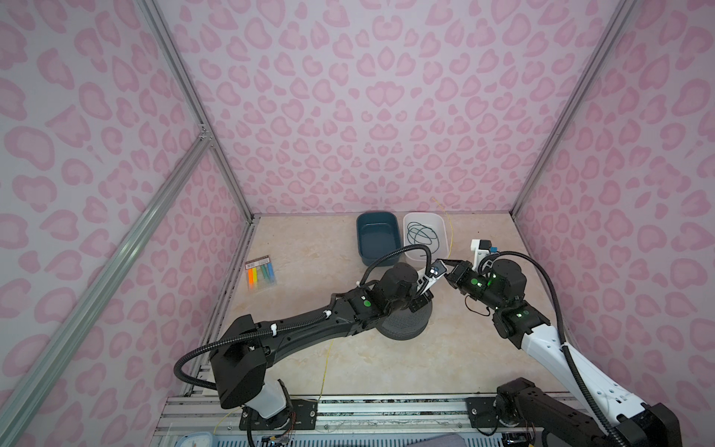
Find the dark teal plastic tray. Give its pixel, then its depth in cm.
(380, 232), 117.1 cm
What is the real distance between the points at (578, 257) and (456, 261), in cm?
50.4
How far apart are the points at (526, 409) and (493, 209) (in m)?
0.861
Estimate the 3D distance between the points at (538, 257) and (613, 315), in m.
0.355
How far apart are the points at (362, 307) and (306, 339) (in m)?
0.126
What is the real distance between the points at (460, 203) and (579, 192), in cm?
42.5
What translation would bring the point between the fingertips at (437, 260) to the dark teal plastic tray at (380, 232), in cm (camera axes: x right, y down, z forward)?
-14.1, -8.6, 40.1
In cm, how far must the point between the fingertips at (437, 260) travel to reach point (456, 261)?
6.0
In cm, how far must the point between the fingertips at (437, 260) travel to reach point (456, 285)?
11.1
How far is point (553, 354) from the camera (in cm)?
50.3
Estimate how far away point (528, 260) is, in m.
0.700
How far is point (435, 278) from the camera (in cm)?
62.5
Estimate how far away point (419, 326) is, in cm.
84.2
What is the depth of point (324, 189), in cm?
116.8
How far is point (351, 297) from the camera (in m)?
0.567
